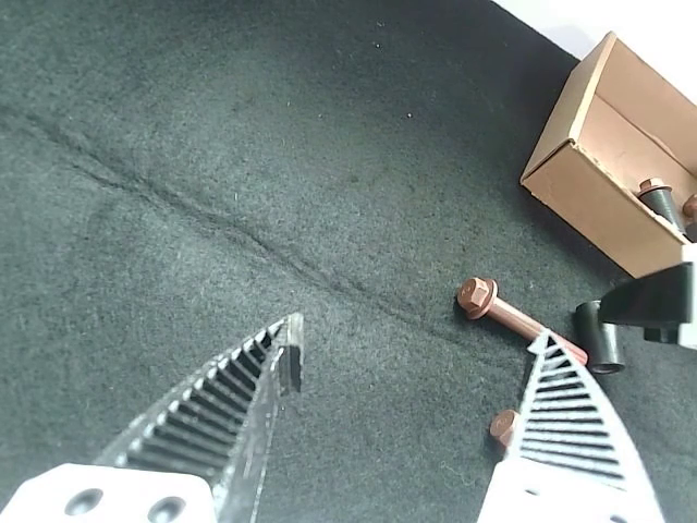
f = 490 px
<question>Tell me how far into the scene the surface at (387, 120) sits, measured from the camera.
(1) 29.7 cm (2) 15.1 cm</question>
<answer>1</answer>
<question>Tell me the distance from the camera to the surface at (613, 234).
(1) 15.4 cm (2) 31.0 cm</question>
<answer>2</answer>
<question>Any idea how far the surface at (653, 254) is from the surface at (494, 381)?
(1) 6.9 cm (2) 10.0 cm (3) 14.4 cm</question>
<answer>3</answer>
